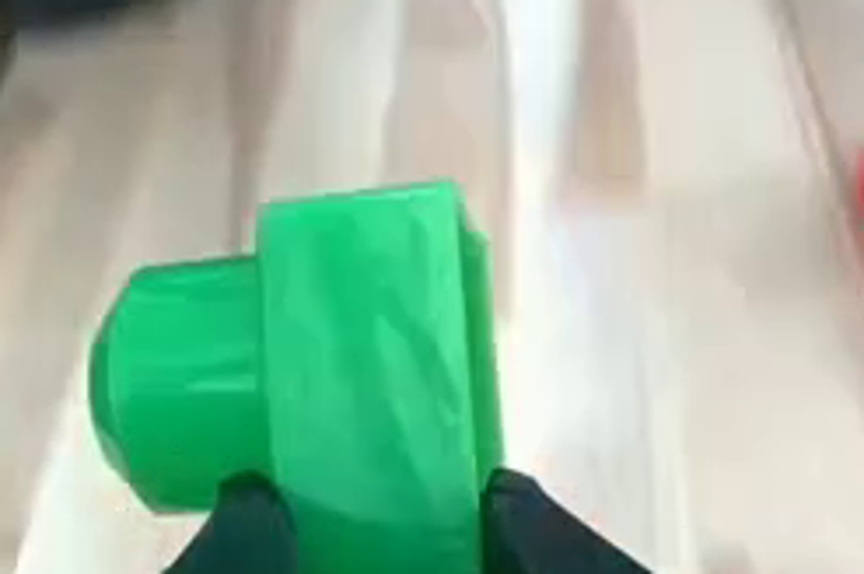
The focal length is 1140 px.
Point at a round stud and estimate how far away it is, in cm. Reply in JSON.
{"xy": [176, 386], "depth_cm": 11.9}
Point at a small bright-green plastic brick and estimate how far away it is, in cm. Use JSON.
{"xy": [351, 484], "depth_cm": 10.4}
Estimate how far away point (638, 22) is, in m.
0.42
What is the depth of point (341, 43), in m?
0.45
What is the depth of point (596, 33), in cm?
42.1
